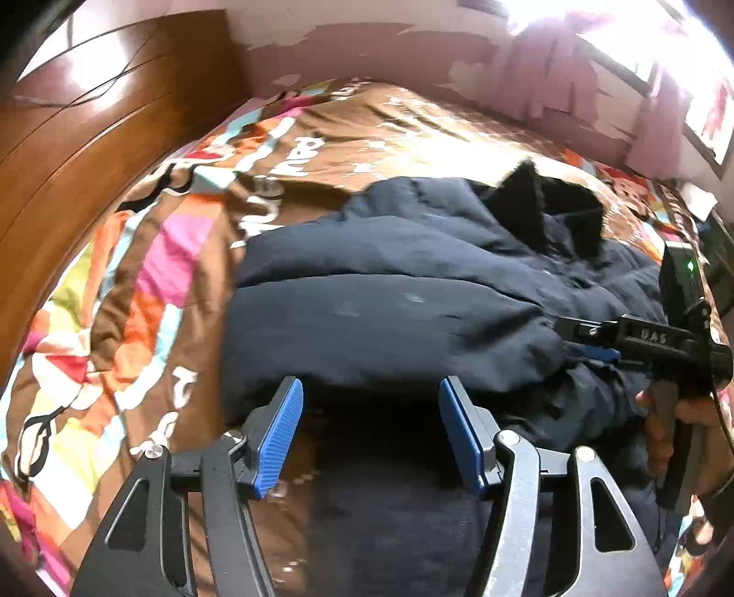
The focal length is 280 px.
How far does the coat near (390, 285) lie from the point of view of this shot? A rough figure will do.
22 centimetres
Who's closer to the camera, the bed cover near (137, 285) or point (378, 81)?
the bed cover near (137, 285)
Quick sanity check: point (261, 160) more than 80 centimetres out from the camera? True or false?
false
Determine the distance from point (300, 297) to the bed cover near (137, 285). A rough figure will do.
30 centimetres
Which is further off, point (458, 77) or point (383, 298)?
point (458, 77)
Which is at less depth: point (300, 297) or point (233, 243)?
point (300, 297)
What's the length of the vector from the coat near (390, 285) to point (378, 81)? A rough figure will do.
85 centimetres
